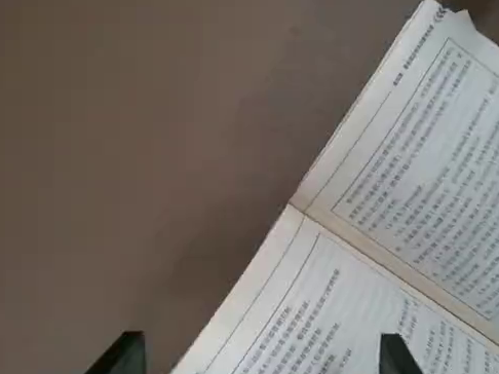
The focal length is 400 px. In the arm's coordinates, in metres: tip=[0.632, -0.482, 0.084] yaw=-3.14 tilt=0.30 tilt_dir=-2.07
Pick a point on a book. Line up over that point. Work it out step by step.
Book: pixel (447, 224)
Spot straight below the gripper: (258, 322)
Gap right in the picture: about 0.109 m
Gap up in the picture: about 0.051 m
Picture right, in the arm's axes = (cos(yaw), sin(yaw)) = (cos(-3.14), sin(-3.14)) = (-1.000, -0.002)
Picture up, in the arm's axes = (-sin(yaw), cos(yaw)) = (0.002, -1.000)
Move = gap right * picture right + gap up * picture up = 0.109 * (-1.000, -0.002) + 0.051 * (0.002, -1.000) = (-0.109, -0.051) m
Goal = tip + move = (0.632, -0.482) + (-0.109, -0.051) = (0.523, -0.533) m
Length of the move = sqrt((-0.109)^2 + (-0.051)^2) = 0.120 m
Lined up before the move (within 0.02 m)? 0.120 >= 0.02, so no
